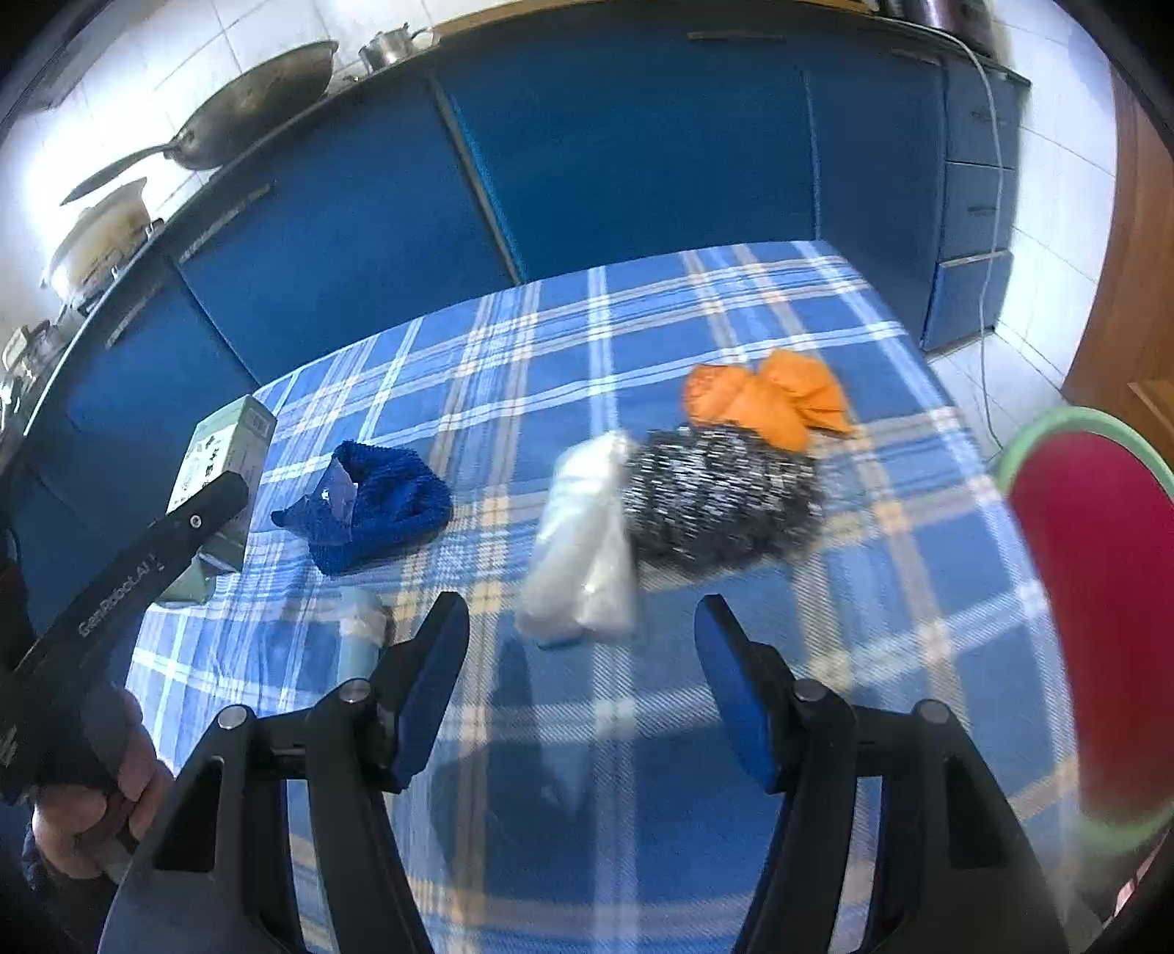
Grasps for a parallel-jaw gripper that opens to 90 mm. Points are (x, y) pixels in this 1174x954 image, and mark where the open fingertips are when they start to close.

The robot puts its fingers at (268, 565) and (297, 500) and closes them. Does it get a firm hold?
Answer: No

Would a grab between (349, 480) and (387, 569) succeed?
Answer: Yes

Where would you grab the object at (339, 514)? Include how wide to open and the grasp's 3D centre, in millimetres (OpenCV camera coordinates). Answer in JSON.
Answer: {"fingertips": [[304, 566], [433, 452]], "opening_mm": 89, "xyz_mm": [-106, 12, 202]}

